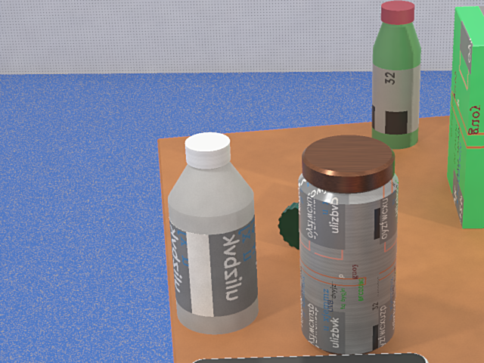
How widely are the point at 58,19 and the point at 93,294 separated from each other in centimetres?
134.9

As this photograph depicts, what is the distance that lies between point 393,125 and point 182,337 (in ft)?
1.135

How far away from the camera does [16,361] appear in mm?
2129

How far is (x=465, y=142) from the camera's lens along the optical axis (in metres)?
0.859

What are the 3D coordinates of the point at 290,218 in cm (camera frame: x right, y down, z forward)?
(3.8, 2.9, 85.8)

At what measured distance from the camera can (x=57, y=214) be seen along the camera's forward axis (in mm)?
2660

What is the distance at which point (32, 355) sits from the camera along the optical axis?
2142mm

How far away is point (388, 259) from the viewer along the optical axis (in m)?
0.711

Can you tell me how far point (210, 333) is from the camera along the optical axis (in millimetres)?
769

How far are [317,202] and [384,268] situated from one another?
0.066 meters

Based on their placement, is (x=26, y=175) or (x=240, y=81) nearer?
(x=26, y=175)

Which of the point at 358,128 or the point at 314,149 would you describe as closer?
the point at 314,149

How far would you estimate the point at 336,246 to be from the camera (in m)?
0.696

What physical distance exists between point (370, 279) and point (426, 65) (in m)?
2.760

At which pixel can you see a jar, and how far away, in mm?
[348, 243], 693 mm

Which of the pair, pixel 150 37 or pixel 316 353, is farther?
pixel 150 37

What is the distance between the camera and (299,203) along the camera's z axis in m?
0.710

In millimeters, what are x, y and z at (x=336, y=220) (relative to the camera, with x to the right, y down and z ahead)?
(59, 24, 687)
